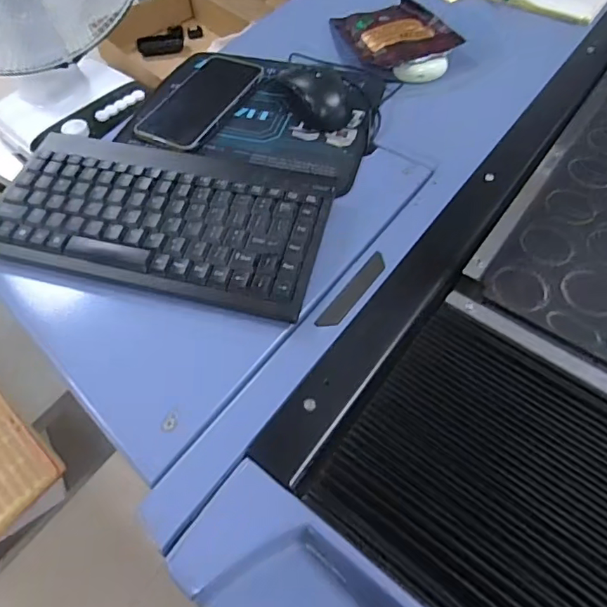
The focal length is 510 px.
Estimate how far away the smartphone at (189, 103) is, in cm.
56.2
